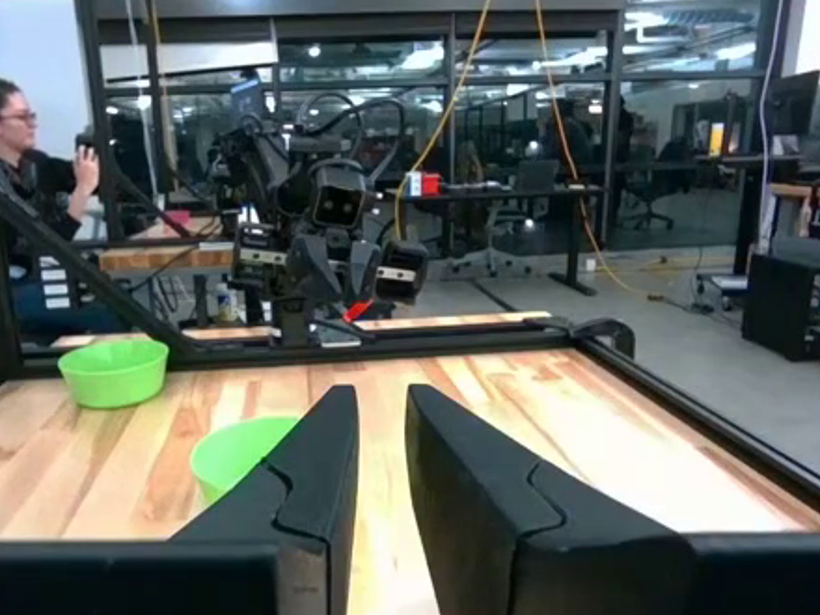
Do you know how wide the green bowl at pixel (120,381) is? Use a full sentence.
The physical width of the green bowl at pixel (120,381) comes out to 0.11 m.
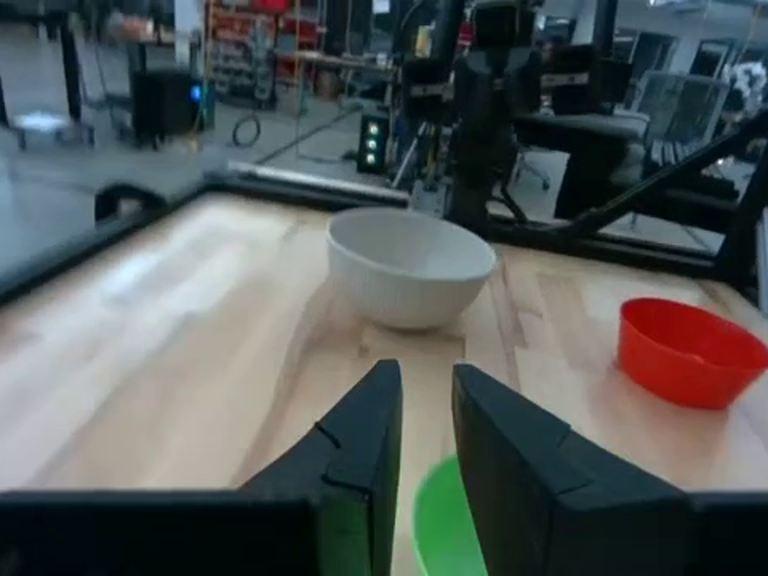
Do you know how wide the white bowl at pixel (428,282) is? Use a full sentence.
The physical width of the white bowl at pixel (428,282) comes out to 0.13 m.
